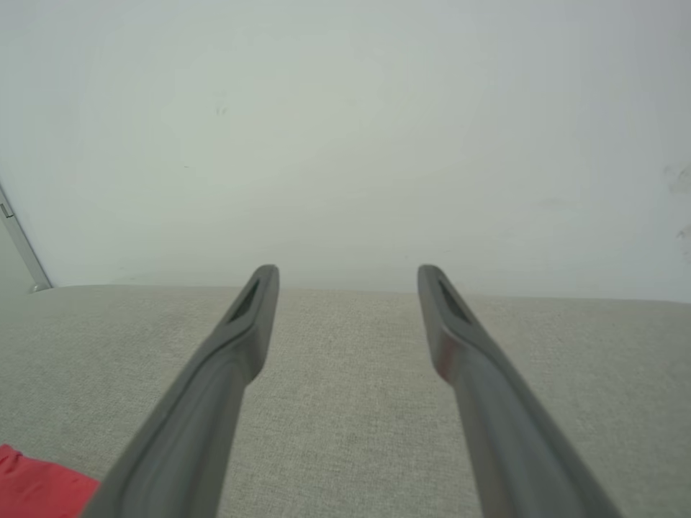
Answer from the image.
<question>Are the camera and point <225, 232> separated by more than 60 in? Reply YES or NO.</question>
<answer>NO.</answer>
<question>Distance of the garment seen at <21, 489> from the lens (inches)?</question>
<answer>9.5 in.</answer>
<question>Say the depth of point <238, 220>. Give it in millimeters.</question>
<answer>I'd estimate 696 mm.</answer>
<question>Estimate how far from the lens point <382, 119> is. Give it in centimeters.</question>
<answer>Somewhere near 55.7 cm.</answer>
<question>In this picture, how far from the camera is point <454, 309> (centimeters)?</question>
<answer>It's roughly 9.2 cm from the lens.</answer>
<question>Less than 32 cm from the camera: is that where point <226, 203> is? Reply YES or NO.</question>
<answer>NO.</answer>
